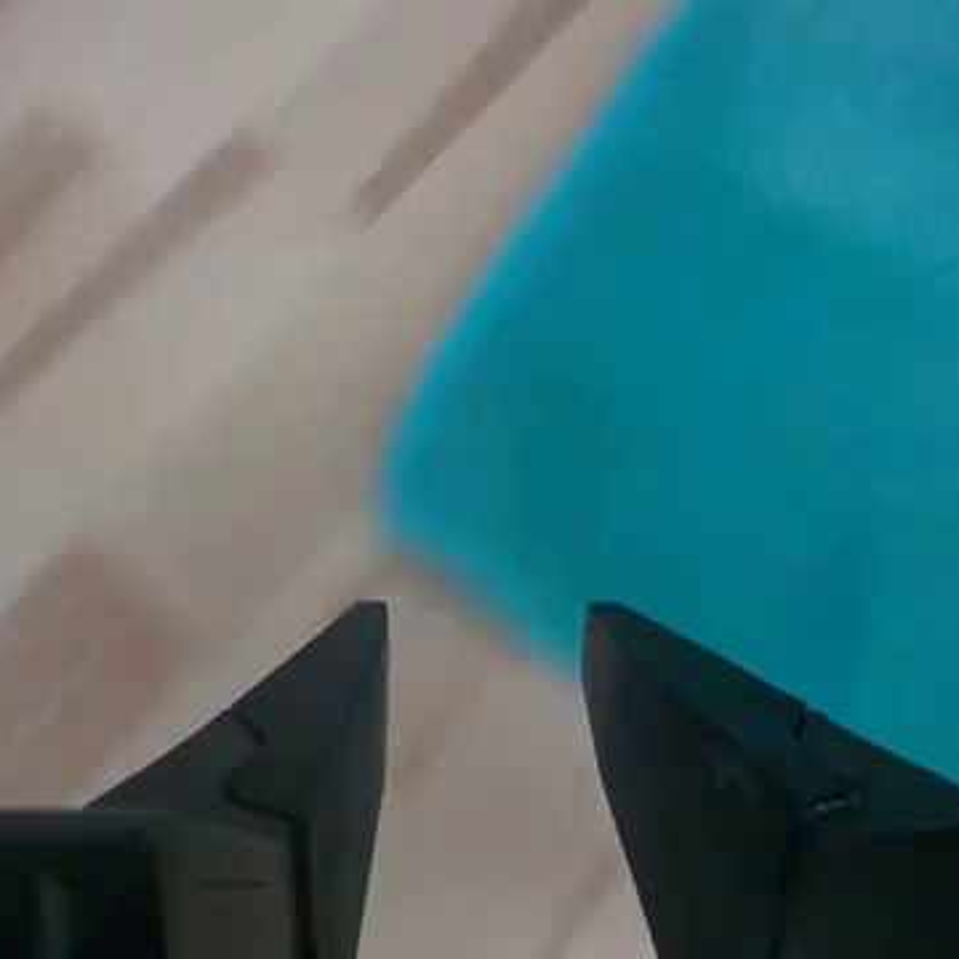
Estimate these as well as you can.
In order to align with the teal microfiber towel at [832, 408], should the arm translate left or right?
Answer: right
